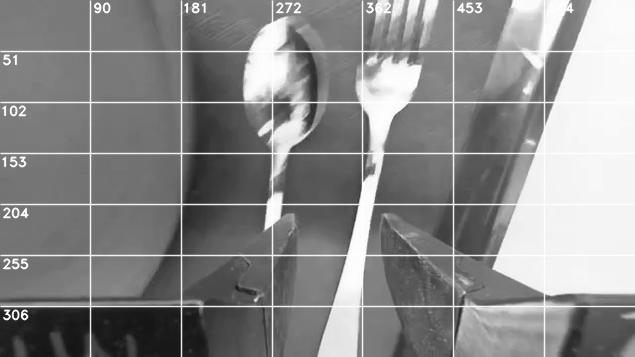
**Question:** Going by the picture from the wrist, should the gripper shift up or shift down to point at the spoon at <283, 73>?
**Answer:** up

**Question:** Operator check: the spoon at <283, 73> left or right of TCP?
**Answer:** left

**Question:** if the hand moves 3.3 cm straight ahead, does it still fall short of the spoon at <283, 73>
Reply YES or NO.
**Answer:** YES

